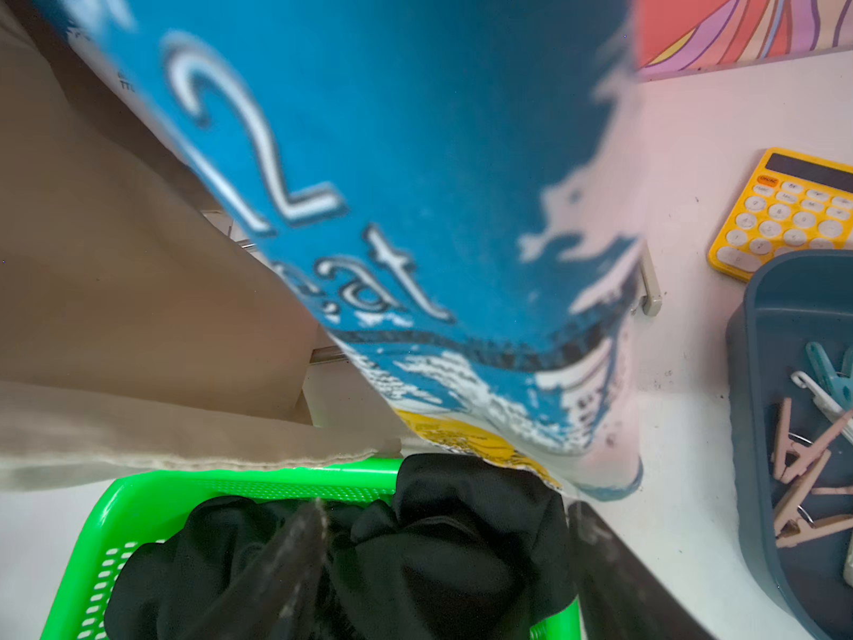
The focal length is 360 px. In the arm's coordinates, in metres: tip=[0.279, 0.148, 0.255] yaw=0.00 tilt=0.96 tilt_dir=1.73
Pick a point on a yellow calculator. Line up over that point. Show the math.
Yellow calculator: at (802, 201)
Where the gripper would land: (494, 521)
Gap right in the image ≈ 0.296 m
Gap up in the image ≈ 0.252 m
Image right, in the arm's axes = (cos(yaw), sin(yaw)) = (cos(0.00), sin(0.00)) = (1.000, 0.000)
Image up, in the arm's axes = (-sin(yaw), cos(yaw)) = (0.000, 1.000)
Move = gap right * image right + gap up * image up = 0.296 * (1.000, 0.000) + 0.252 * (0.000, 1.000) = (0.296, 0.252) m
Target = tip + move = (0.279, 0.148) + (0.296, 0.252) = (0.575, 0.400) m
Distance to move = sqrt(0.296^2 + 0.252^2) = 0.389 m
Lined up to begin with (within 0.02 m)? 0.389 >= 0.02, so no
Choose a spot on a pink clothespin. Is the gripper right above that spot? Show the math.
Pink clothespin: at (784, 474)
Where the gripper would land: (494, 521)
Gap right in the image ≈ 0.206 m
Gap up in the image ≈ 0.030 m
Image right, in the arm's axes = (cos(yaw), sin(yaw)) = (cos(0.00), sin(0.00)) = (1.000, 0.000)
Image up, in the arm's axes = (-sin(yaw), cos(yaw)) = (0.000, 1.000)
Move = gap right * image right + gap up * image up = 0.206 * (1.000, 0.000) + 0.030 * (0.000, 1.000) = (0.206, 0.030) m
Target = tip + move = (0.279, 0.148) + (0.206, 0.030) = (0.485, 0.178) m
Distance to move = sqrt(0.206^2 + 0.030^2) = 0.208 m
Lined up (within 0.02 m)? 0.208 >= 0.02, so no
